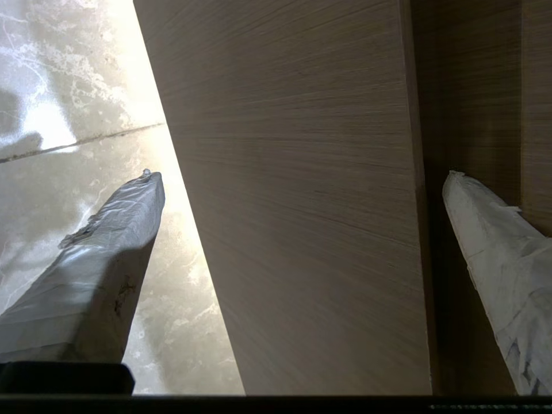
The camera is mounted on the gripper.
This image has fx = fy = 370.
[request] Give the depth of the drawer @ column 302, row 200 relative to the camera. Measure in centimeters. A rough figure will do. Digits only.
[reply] 18
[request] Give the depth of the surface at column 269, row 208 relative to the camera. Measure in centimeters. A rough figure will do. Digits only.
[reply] 21
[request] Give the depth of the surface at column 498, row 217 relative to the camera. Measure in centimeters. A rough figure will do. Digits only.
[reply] 10
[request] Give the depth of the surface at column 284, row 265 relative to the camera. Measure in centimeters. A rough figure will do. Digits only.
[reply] 22
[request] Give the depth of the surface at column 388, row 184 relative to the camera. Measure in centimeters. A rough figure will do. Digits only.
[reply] 13
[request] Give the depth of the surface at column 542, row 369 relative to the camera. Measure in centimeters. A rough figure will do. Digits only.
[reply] 7
